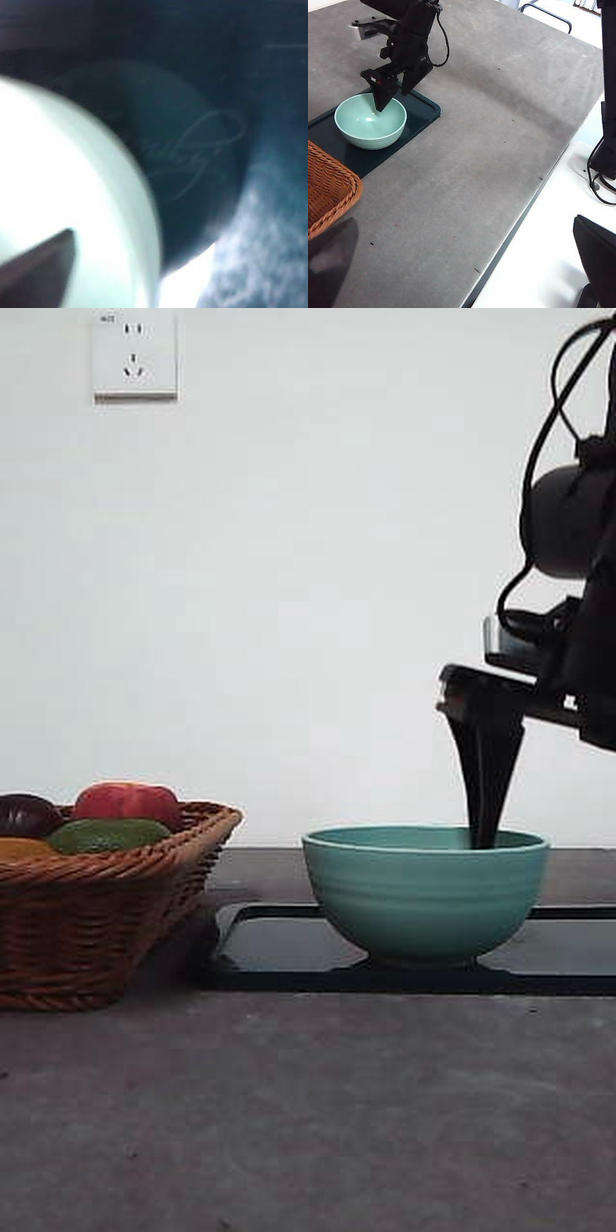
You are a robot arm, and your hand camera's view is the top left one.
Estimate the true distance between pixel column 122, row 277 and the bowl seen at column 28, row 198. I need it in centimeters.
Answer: 4.9 centimeters
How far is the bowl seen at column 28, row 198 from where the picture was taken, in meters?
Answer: 0.170 meters
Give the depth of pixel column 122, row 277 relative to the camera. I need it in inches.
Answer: 6.1 inches
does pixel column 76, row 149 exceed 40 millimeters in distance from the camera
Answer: Yes
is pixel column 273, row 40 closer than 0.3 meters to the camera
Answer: Yes
